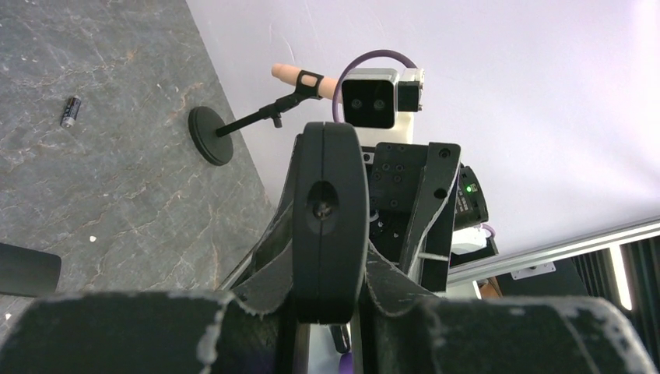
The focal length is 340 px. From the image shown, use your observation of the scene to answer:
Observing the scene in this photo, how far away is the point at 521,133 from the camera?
0.765 m

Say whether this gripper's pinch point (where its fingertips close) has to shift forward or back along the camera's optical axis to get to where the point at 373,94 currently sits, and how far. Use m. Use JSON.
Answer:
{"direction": "forward", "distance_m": 0.108}

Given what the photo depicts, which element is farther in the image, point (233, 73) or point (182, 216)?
point (233, 73)

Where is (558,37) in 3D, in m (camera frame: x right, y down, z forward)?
(0.477, -0.321, 0.708)

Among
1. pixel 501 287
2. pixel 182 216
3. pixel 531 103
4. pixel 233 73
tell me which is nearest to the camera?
pixel 182 216

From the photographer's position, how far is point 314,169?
2.80 inches

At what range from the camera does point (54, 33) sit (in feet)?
1.244

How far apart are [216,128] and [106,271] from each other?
1.152ft

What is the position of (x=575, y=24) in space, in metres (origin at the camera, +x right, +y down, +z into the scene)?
(0.506, -0.342, 0.698)

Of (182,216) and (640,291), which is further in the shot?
(640,291)

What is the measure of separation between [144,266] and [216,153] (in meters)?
0.267

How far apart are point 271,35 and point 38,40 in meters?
0.499

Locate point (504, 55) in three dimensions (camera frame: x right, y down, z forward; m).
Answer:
(0.373, -0.289, 0.731)

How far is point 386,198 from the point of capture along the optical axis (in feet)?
0.798

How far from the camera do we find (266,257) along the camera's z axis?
7.00 inches

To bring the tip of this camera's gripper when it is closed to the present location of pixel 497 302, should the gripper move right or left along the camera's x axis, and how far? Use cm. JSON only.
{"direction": "right", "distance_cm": 1.9}

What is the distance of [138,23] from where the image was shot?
53.2cm

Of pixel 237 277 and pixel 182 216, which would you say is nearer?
pixel 182 216

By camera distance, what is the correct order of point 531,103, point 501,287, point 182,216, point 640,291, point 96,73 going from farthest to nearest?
point 640,291 > point 501,287 > point 531,103 > point 182,216 > point 96,73

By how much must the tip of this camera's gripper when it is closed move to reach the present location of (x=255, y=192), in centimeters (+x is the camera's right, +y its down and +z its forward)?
(-17.7, -0.7, 60.7)

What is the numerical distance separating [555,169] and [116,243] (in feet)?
2.834

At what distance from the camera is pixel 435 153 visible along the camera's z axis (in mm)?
227

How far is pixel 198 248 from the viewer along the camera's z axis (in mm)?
501

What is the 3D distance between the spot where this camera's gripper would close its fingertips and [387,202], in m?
0.102

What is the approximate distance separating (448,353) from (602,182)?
954mm

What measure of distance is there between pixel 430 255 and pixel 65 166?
369 millimetres

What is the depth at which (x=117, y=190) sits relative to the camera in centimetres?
39.4
